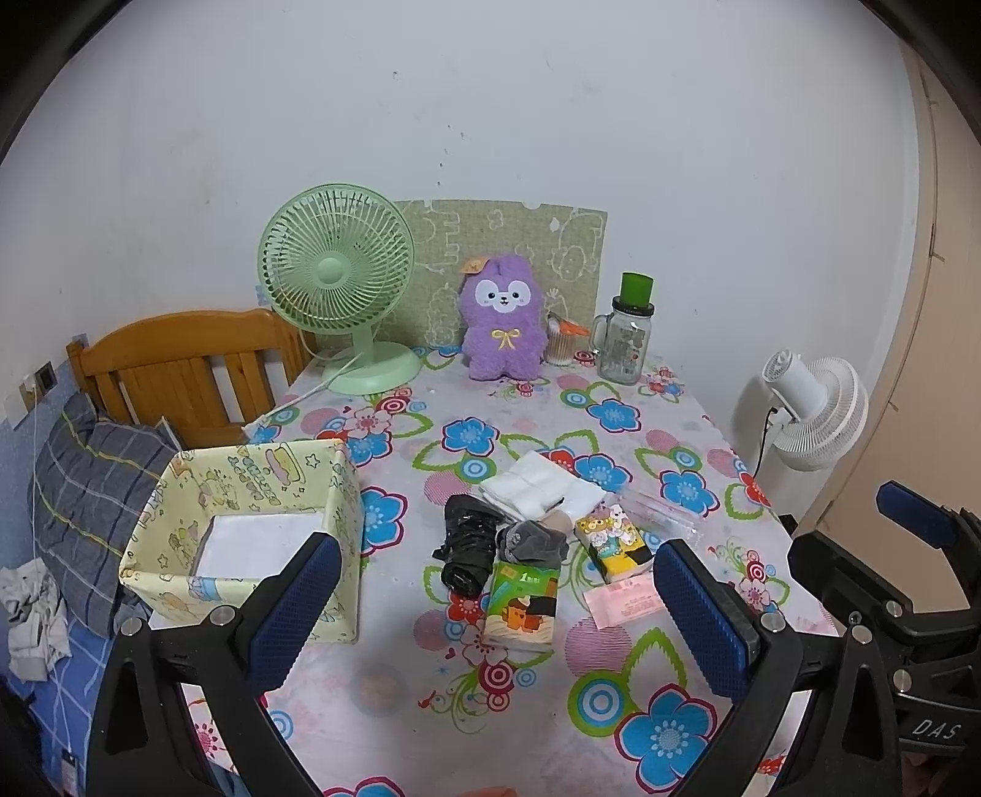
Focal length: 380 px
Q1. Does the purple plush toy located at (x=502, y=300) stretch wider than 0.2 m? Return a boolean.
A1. false

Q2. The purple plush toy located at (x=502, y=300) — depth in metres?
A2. 0.58 m

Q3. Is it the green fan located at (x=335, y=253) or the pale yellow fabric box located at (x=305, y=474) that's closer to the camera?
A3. the pale yellow fabric box

